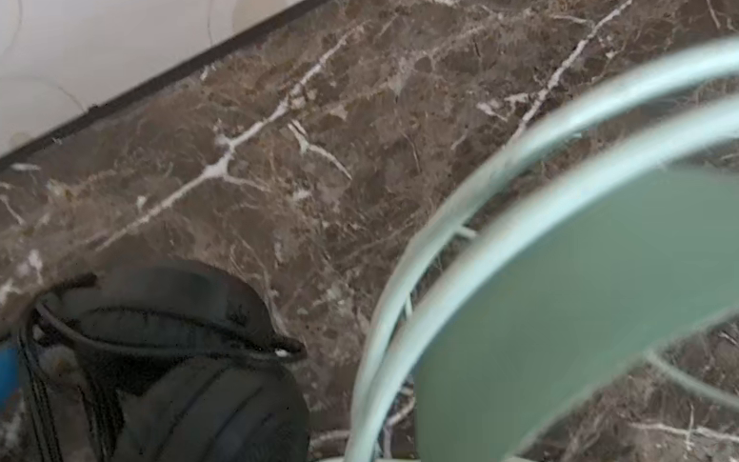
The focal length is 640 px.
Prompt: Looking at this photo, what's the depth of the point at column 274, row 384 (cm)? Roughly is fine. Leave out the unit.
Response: 31

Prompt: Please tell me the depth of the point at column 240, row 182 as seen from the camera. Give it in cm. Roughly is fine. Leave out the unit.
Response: 47

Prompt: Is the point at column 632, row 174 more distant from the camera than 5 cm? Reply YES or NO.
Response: YES

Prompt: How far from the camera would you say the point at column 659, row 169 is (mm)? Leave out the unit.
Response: 125

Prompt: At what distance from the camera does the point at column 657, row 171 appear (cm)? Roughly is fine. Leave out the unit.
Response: 12

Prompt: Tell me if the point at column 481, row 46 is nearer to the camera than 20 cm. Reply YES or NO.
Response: NO

